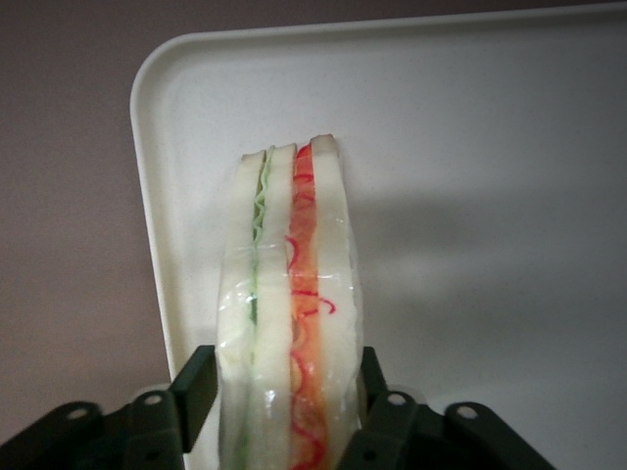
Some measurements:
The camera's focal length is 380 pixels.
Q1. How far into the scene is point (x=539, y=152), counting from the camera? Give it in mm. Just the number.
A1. 186

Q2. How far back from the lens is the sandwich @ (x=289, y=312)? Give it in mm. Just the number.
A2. 126

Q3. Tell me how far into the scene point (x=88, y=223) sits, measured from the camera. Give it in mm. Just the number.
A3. 199

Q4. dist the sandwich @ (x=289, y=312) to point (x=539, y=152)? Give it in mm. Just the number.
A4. 149

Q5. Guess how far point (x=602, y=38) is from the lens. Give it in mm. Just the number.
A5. 175

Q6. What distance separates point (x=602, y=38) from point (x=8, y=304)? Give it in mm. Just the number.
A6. 331

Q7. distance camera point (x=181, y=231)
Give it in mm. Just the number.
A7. 195

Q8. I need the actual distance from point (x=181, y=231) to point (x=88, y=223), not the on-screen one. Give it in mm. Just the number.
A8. 52

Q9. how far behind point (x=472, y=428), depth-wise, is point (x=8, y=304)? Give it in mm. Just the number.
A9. 112

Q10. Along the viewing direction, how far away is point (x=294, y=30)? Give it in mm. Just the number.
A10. 168

